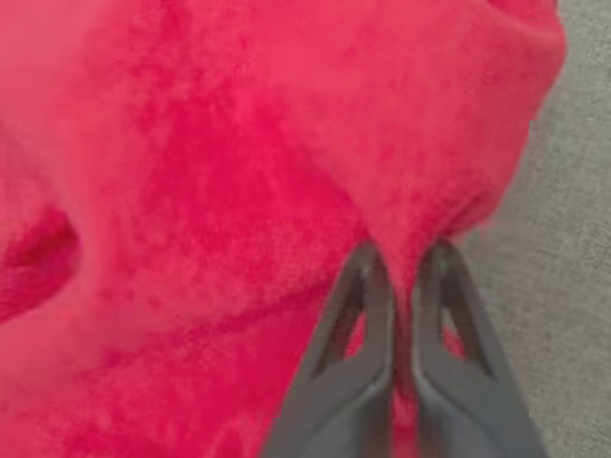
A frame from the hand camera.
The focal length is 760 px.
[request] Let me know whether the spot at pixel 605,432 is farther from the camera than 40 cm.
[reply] no
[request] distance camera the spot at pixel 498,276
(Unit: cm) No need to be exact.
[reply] 20 cm
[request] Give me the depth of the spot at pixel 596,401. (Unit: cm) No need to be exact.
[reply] 19 cm
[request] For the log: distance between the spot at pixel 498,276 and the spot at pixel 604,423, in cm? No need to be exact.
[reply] 5 cm
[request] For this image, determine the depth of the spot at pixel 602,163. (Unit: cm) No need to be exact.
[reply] 20 cm
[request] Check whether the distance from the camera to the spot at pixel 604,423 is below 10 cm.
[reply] no
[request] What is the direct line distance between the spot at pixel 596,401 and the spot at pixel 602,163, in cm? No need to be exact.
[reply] 6 cm
